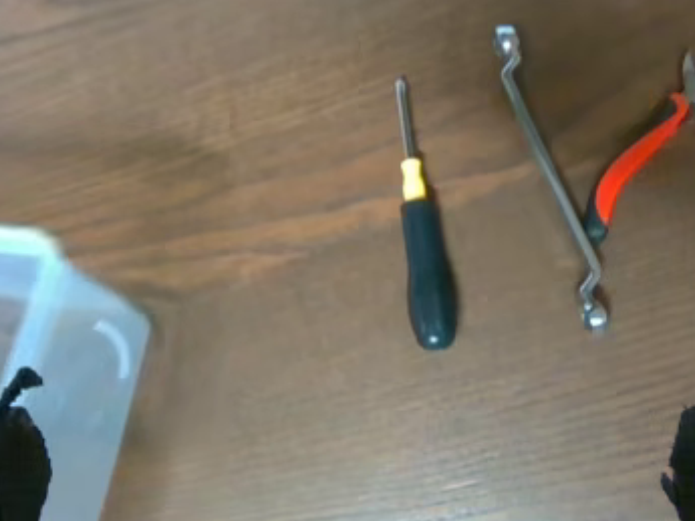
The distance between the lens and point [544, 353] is 31.7 cm.
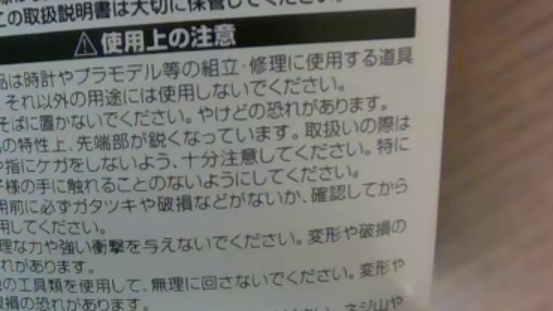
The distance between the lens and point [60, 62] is 6.1 cm.
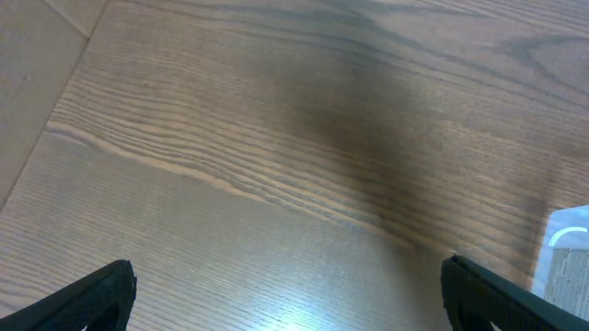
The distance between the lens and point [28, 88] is 33.7 cm.
